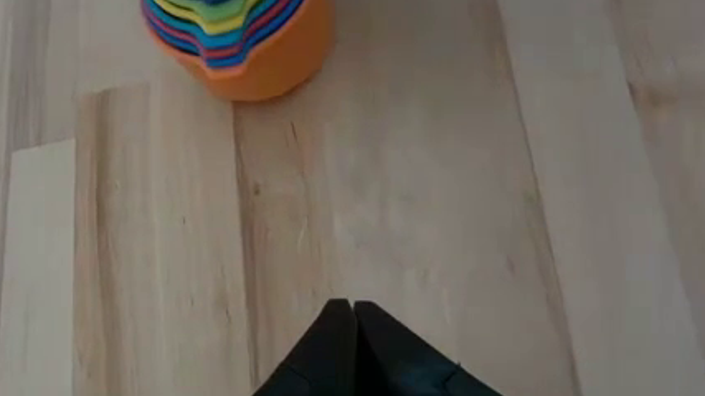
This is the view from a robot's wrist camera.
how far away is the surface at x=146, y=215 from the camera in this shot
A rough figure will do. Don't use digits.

twenty-seven centimetres

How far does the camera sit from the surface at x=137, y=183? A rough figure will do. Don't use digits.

twenty-seven centimetres

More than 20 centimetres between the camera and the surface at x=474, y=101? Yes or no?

yes

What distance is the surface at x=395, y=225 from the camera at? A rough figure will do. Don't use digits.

twenty-five centimetres

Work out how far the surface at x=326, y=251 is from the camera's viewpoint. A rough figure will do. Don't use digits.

twenty-five centimetres

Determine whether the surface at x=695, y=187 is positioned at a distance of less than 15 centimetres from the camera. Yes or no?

no

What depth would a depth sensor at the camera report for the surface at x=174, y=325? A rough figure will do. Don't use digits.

twenty-five centimetres

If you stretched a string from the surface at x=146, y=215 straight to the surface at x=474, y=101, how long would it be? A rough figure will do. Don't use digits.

seventeen centimetres

